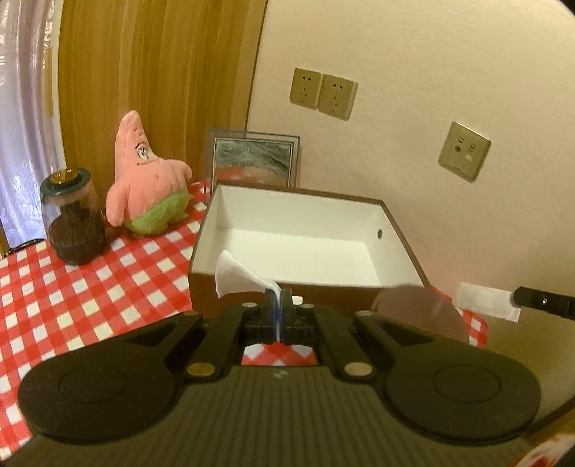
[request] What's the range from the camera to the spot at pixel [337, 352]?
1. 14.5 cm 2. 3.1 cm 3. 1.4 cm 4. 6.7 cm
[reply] 4
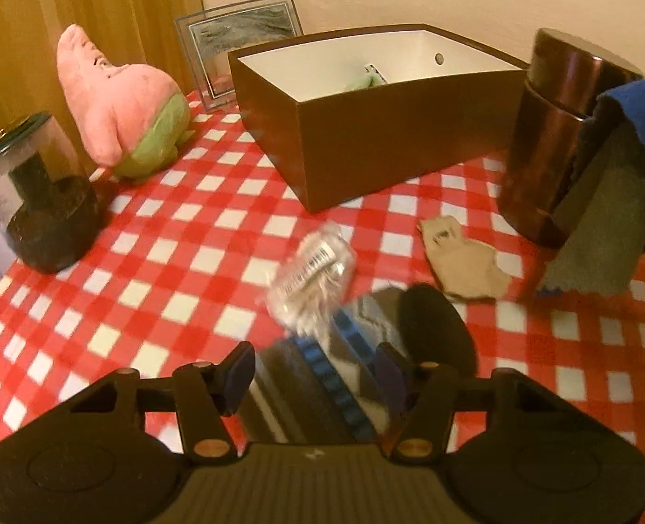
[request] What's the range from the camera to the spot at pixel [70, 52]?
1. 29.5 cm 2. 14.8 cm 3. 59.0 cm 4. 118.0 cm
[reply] 1
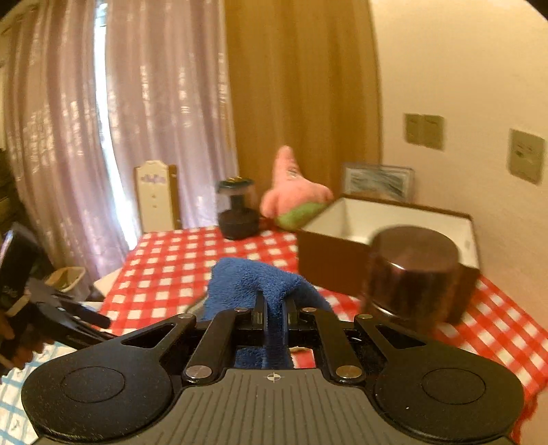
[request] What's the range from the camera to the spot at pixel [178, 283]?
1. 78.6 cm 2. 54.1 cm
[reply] 2
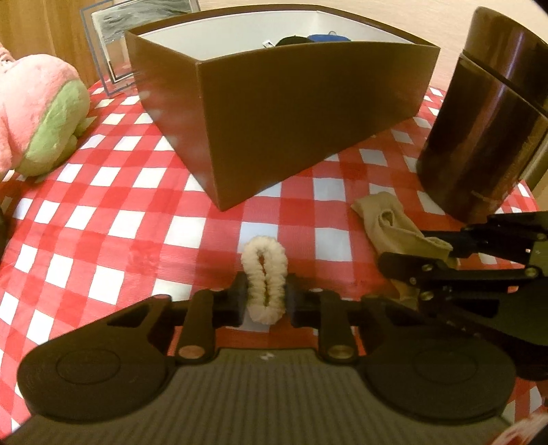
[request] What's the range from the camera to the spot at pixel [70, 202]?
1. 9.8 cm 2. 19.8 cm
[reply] 2
